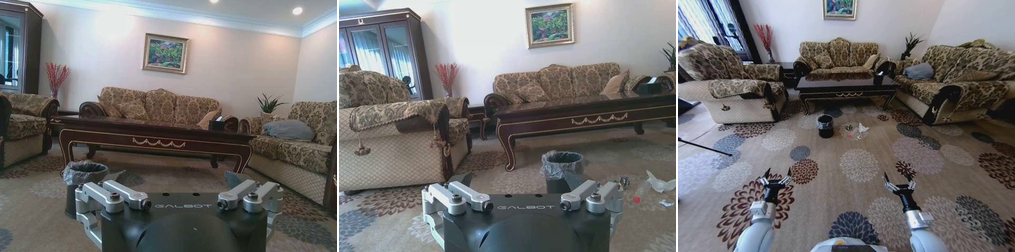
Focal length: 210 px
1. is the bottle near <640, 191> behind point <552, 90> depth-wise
No
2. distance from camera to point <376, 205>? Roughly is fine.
~1.4 metres
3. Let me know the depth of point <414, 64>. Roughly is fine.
~3.2 metres
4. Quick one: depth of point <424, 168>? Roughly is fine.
~1.5 metres
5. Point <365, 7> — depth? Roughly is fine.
~3.3 metres
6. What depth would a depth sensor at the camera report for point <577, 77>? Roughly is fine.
~3.3 metres
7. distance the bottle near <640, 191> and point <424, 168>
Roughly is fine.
~1.4 metres
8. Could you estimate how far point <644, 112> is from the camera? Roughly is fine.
~1.7 metres
